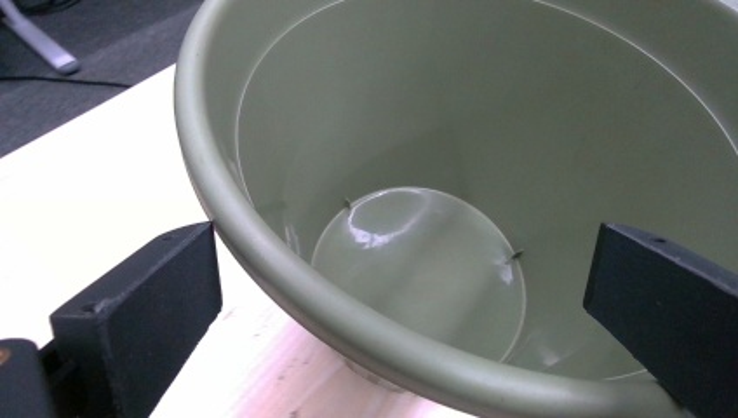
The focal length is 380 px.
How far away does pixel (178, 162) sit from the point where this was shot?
33.9 centimeters
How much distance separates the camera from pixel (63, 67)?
134.9 centimeters
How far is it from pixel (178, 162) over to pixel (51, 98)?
139.8 centimeters
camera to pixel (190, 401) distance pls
23.9 centimeters
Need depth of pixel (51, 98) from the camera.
131.2 centimeters
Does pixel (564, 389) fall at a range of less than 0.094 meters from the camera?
yes
